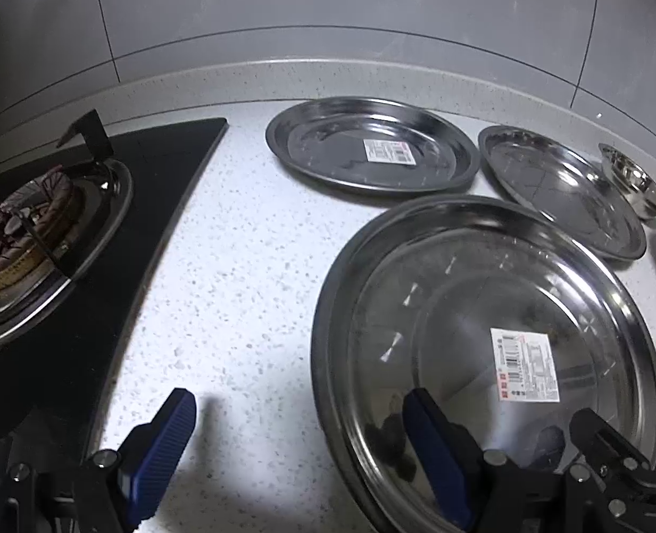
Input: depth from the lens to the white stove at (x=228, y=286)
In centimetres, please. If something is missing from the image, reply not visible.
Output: not visible
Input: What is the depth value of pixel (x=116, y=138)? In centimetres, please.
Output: 28.8
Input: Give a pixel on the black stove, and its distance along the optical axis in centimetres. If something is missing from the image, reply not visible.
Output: (x=55, y=285), 14.6 centimeters
